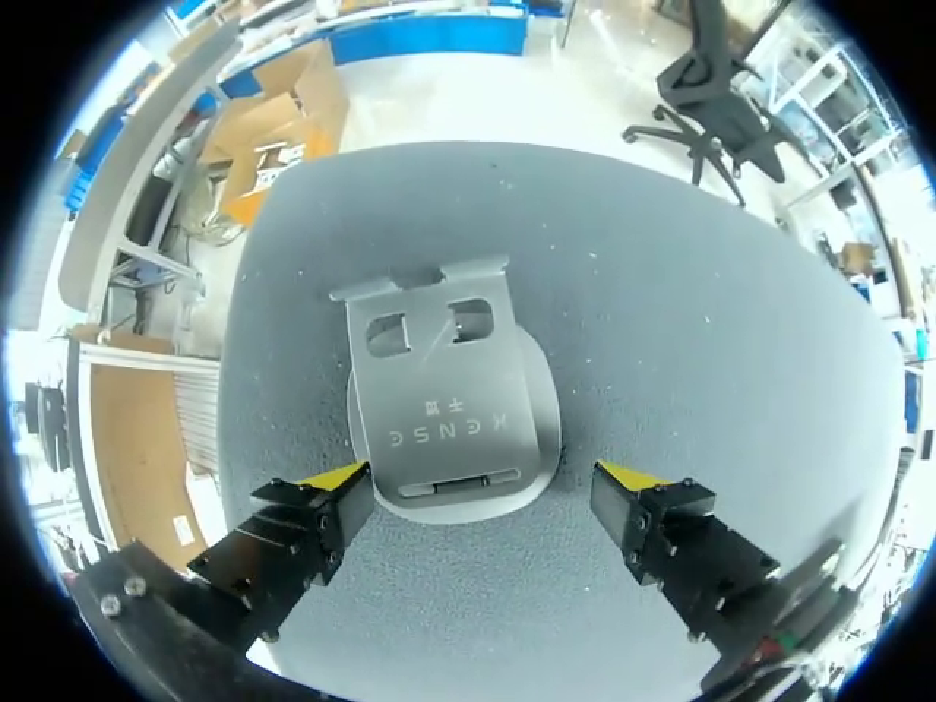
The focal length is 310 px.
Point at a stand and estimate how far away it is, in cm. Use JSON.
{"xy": [446, 402], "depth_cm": 10.3}
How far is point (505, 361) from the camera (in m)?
0.104
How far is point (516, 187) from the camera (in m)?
0.132
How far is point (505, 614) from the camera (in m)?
0.114
